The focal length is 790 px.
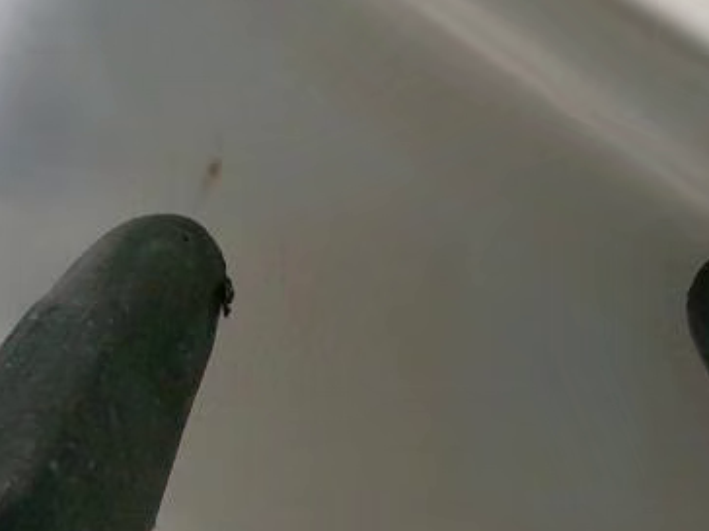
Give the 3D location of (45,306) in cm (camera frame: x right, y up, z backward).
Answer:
(-2.9, -0.4, -7.6)

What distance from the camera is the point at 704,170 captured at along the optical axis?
92mm

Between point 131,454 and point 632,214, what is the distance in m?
0.07

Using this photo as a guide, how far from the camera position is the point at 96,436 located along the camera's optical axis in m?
0.07

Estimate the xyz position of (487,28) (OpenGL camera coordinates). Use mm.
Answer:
(18, 31, -101)

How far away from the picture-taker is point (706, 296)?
0.293 feet

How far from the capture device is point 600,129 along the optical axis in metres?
0.10

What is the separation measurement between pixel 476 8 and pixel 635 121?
26mm

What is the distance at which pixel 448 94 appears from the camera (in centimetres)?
10.8

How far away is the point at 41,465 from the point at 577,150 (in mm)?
72

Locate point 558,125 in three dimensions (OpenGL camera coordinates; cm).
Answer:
(2.7, 1.8, -10.1)

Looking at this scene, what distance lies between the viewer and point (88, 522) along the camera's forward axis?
0.06m

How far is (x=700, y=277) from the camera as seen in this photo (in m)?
0.09

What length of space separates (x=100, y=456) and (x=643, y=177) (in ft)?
0.23

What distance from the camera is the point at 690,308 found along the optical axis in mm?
92

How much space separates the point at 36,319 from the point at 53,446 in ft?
0.05

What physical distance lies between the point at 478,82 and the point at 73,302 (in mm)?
60

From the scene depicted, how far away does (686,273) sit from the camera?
9.7 cm
